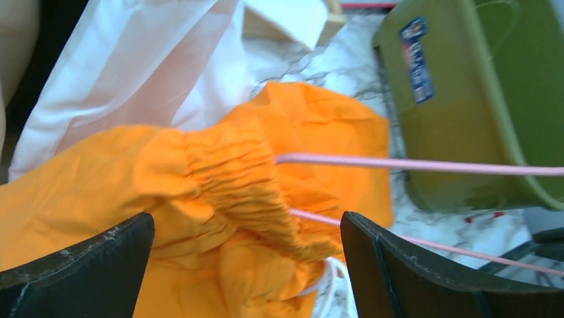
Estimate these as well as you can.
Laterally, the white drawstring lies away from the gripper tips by 94 mm to the right.
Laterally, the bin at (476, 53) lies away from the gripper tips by 258 mm to the right.
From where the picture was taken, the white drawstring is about 393 mm away.
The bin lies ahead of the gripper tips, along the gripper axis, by 269 mm.
